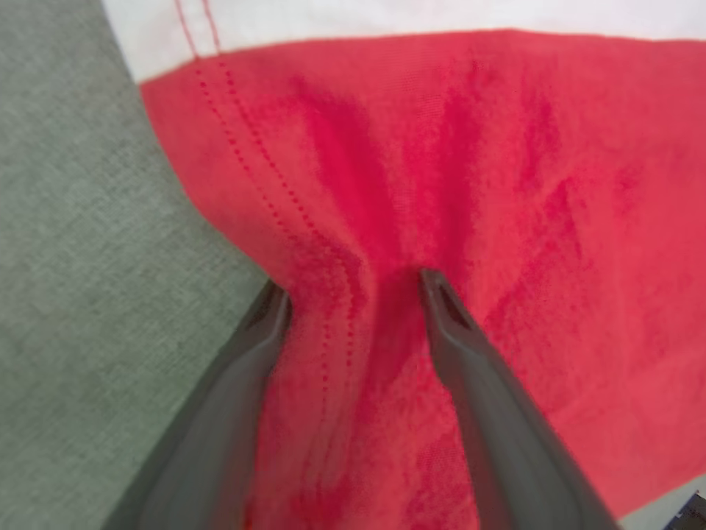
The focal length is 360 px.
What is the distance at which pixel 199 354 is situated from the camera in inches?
3.88

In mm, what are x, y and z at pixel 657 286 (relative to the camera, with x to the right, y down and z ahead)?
(124, 9, 139)

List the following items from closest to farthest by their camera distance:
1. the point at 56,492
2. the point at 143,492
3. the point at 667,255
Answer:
the point at 143,492, the point at 56,492, the point at 667,255

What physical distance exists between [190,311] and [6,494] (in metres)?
0.072

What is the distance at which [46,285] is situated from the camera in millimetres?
89

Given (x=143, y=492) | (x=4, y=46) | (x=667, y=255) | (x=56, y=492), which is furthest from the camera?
(x=667, y=255)

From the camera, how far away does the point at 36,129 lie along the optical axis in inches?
3.27

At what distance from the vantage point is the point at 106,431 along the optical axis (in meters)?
0.098

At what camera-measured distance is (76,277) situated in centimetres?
9.0

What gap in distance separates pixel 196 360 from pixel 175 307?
1.6cm

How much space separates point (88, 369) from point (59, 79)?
71 mm

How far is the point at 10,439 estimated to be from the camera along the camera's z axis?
0.309 feet

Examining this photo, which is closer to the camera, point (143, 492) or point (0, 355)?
point (143, 492)

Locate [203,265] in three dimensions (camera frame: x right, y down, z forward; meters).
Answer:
(-0.038, 0.000, 0.094)

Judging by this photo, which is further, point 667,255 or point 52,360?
point 667,255

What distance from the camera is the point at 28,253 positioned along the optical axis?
8.7 centimetres

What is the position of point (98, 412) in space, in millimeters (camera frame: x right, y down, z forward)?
(-67, 39, 97)

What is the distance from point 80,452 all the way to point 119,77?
9.7cm

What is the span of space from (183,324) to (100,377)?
0.082ft

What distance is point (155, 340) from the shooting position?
0.096 m

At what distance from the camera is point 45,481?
0.098 meters
